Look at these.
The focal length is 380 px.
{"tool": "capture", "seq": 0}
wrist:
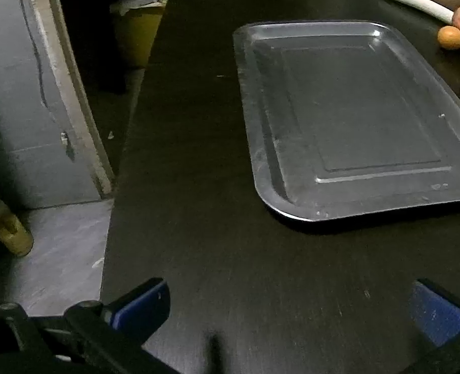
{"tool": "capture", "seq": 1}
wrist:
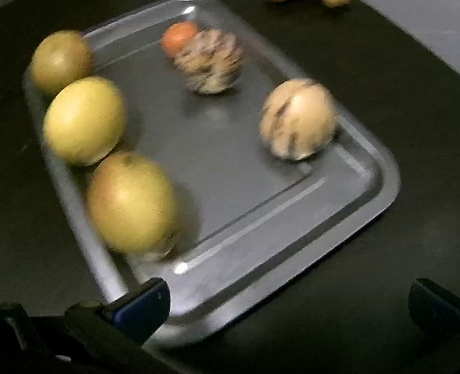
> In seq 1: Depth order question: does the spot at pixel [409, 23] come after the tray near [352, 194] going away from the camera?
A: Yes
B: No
A
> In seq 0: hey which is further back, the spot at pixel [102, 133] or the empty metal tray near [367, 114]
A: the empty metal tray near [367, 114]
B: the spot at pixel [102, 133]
B
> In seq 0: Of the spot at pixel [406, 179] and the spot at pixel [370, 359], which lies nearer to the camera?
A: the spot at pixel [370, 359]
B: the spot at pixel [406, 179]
A
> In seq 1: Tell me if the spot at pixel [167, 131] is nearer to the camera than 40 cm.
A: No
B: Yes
B
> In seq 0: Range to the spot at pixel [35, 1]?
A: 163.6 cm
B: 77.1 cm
B
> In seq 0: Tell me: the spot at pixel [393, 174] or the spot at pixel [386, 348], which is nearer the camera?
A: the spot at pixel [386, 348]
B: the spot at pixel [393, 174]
A
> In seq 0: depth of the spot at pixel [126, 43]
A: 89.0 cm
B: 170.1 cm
B
